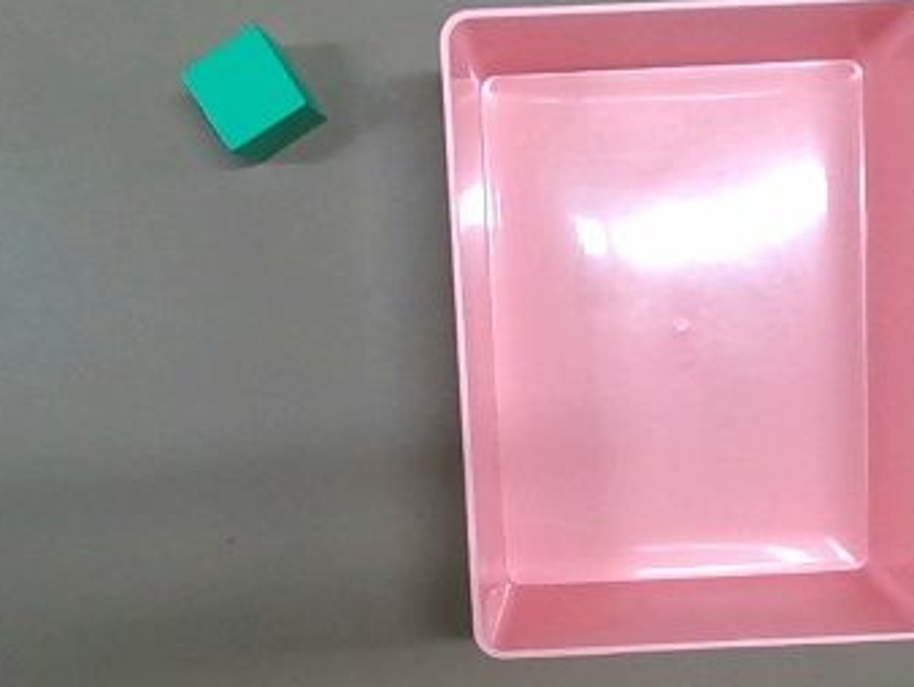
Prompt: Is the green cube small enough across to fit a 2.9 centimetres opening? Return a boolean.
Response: False

